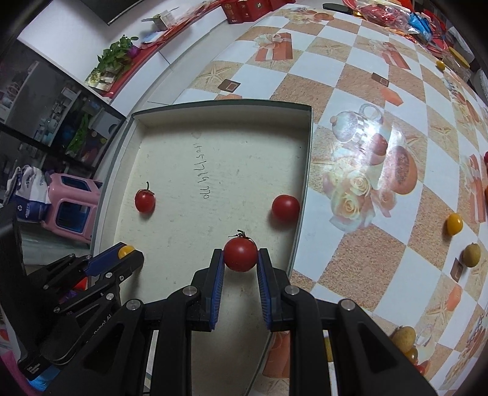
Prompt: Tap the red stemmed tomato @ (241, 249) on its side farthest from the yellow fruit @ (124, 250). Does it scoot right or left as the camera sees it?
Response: left

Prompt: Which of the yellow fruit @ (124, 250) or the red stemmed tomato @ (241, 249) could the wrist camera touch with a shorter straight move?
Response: the red stemmed tomato

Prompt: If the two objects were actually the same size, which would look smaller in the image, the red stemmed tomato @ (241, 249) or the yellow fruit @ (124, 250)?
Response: the yellow fruit

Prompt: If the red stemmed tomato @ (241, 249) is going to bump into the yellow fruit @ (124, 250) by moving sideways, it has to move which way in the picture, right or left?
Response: left

